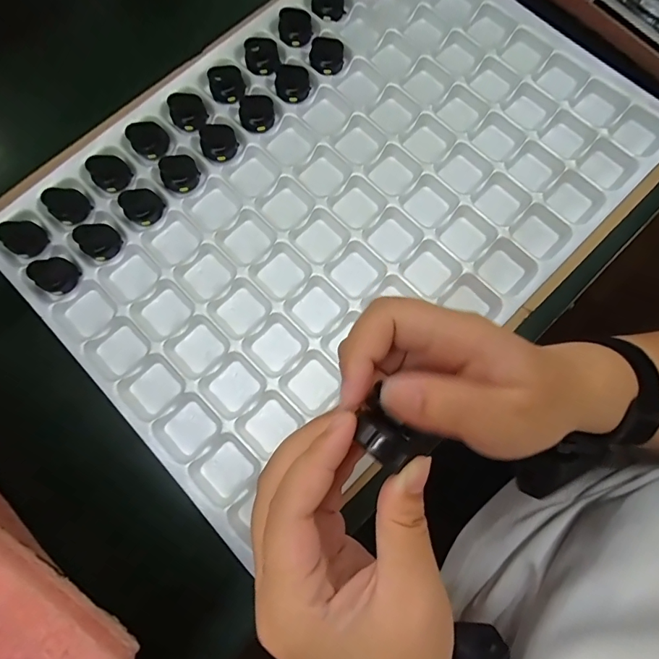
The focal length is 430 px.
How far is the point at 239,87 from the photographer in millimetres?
384

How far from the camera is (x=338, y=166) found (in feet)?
1.24

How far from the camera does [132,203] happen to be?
352 mm

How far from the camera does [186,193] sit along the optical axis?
0.37 metres

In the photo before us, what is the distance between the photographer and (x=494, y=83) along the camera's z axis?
40.8 centimetres

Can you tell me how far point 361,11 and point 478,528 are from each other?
477 mm

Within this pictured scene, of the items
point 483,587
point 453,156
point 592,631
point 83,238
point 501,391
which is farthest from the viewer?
point 453,156

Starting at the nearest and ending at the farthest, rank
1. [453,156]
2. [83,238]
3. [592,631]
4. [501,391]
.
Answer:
[501,391] → [592,631] → [83,238] → [453,156]

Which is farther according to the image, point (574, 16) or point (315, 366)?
point (574, 16)

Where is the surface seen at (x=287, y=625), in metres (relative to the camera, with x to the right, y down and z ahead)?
(-0.015, 0.104, 0.149)

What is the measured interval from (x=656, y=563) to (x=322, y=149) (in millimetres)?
361

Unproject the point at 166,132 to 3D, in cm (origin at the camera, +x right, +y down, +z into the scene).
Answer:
(-14.4, -17.4, 37.6)

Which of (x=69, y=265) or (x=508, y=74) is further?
(x=508, y=74)

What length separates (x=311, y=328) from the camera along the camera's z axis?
0.34m

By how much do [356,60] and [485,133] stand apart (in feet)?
0.45

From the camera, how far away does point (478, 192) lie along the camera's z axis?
0.37 m

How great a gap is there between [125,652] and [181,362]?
19.2cm

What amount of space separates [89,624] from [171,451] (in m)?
0.14

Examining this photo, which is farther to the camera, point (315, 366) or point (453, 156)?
point (453, 156)

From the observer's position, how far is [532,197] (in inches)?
14.23

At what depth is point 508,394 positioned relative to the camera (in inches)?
6.77

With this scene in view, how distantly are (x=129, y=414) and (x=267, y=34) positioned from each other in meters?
0.36

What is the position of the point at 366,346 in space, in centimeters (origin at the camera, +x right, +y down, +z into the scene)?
(1.5, 0.7, 17.0)
